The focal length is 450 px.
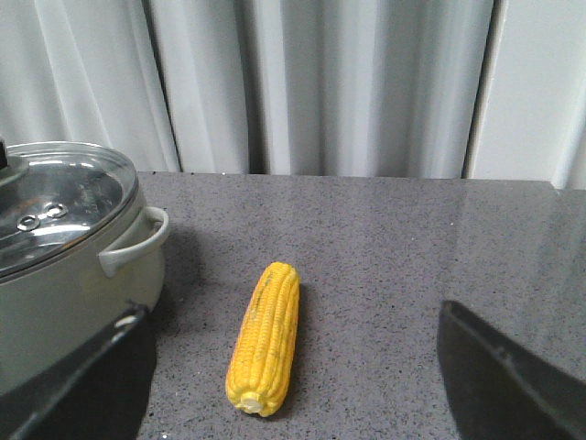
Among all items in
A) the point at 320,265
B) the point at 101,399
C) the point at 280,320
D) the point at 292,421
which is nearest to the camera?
the point at 101,399

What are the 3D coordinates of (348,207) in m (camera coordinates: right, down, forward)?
(0.073, -0.004, 0.629)

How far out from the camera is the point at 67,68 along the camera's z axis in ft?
2.264

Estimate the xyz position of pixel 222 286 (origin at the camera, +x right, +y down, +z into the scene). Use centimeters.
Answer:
(-8.3, 8.5, 50.0)

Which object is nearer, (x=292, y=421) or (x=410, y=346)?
(x=292, y=421)

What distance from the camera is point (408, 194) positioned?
65.2 centimetres

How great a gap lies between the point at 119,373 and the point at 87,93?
0.726m

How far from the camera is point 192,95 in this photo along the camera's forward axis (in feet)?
2.236

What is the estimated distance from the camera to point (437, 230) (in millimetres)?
573

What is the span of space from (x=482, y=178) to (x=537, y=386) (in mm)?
662

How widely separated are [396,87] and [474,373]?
2.027 feet

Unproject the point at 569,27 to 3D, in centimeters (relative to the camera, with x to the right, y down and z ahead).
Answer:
(33.5, -22.4, 55.5)

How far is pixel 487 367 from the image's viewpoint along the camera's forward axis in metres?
0.082

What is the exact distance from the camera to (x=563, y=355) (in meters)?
0.406

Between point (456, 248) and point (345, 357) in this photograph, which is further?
point (456, 248)

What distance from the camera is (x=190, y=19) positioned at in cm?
61.5

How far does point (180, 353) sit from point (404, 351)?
208 millimetres

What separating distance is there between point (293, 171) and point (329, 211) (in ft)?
0.450

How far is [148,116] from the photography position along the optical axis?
0.704 m

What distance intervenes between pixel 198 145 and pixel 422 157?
35.9 centimetres

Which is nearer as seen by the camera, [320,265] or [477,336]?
[477,336]

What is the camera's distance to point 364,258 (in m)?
0.531

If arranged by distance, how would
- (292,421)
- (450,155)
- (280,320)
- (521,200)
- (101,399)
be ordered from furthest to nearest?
(450,155)
(521,200)
(280,320)
(292,421)
(101,399)
